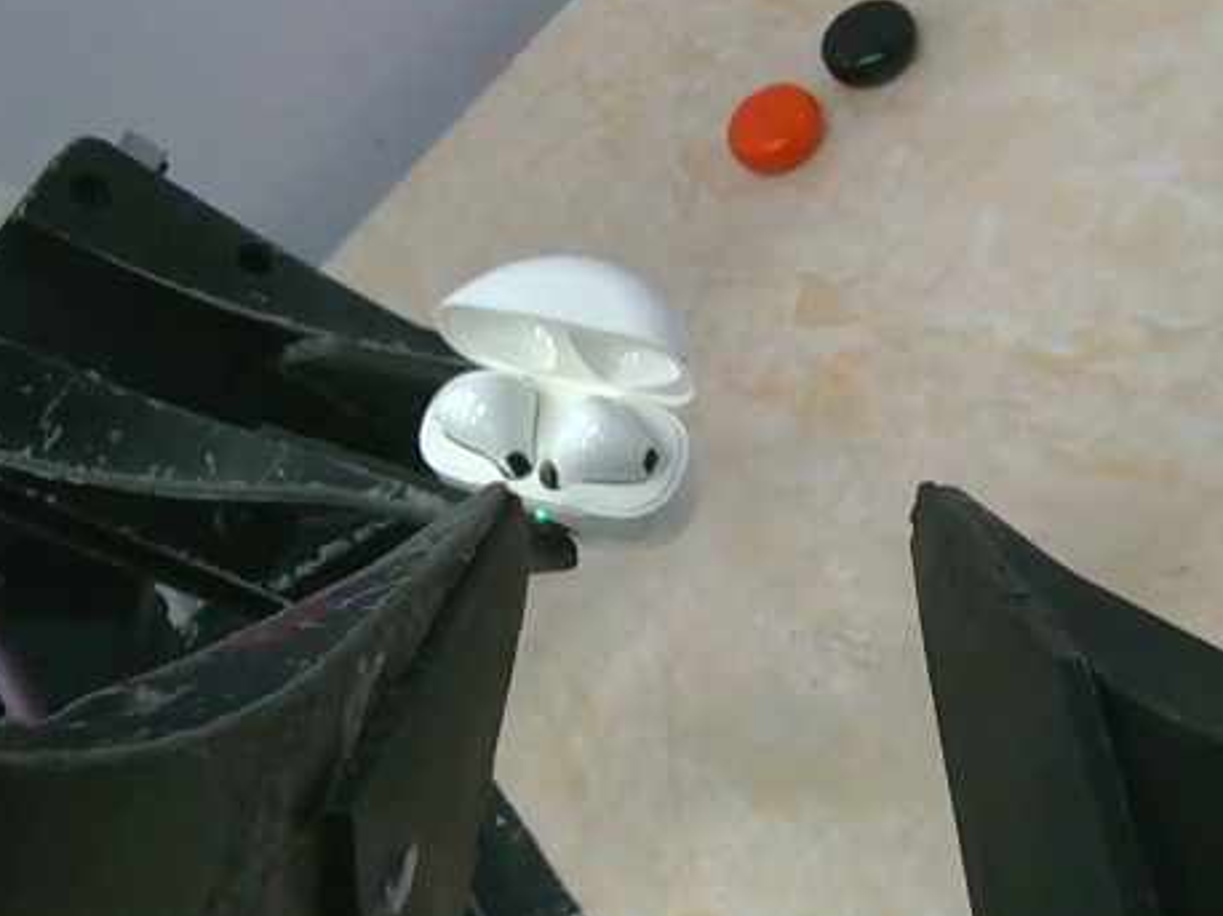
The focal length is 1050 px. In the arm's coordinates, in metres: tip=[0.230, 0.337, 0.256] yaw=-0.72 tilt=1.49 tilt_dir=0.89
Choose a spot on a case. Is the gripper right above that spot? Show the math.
Case: at (615, 500)
Spot straight below the gripper: (1051, 824)
Error right in the picture ≈ -0.022 m
Error up in the picture ≈ 0.009 m
Picture right, in the arm's axes = (cos(yaw), sin(yaw)) = (cos(-0.72), sin(-0.72)) = (0.752, -0.659)
Picture up, in the arm's axes = (-sin(yaw), cos(yaw)) = (0.659, 0.752)
Move = error right × picture right + error up × picture up = -0.022 × (0.752, -0.659) + 0.009 × (0.659, 0.752) = (-0.011, 0.021) m
Goal = tip + move = (0.230, 0.337) + (-0.011, 0.021) = (0.219, 0.358) m
Distance to move = √((-0.011)² + 0.021²) = 0.024 m
Lined up (within 0.02 m)? 0.024 ≥ 0.02, so no
